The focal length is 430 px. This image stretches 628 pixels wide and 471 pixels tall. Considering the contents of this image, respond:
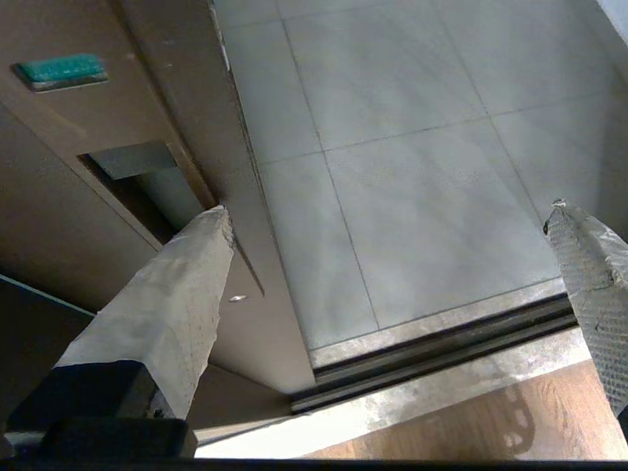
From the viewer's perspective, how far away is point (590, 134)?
1386mm

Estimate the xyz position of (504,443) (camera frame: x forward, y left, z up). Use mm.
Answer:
(1067, -504, -551)

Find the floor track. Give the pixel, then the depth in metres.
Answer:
[445, 350], 1.208 metres

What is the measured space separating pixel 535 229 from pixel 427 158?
398 mm

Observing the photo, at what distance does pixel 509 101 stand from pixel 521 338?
80.7cm

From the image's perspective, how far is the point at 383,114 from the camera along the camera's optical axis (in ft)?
4.523

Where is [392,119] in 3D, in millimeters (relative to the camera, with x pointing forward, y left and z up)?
(1374, -258, 379)

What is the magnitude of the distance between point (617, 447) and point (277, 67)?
150.9 centimetres

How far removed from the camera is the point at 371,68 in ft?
4.729

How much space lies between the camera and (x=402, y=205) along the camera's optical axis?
1261 mm

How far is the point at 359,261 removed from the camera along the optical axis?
119.1cm

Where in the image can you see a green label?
(61, 70)

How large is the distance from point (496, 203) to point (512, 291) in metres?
0.277

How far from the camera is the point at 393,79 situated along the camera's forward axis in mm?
1431

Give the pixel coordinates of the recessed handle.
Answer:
[131,173]

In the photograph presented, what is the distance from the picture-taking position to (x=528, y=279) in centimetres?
123.5

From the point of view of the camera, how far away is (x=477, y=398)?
1.112 m
